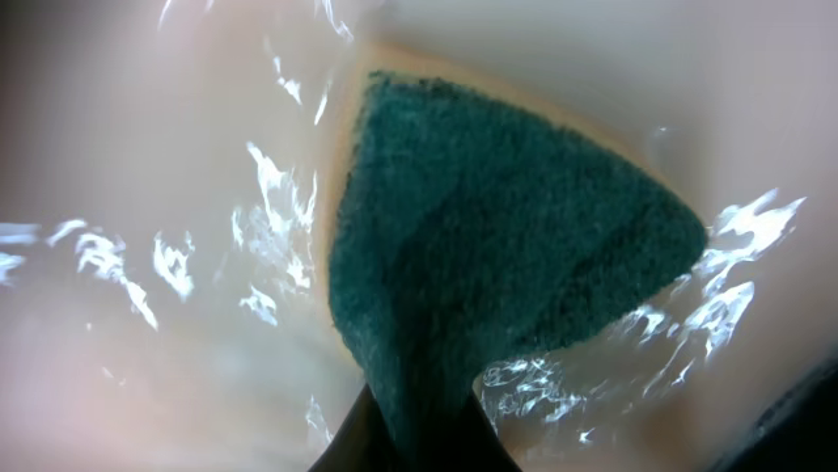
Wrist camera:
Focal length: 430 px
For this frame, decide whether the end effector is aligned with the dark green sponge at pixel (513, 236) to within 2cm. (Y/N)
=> N
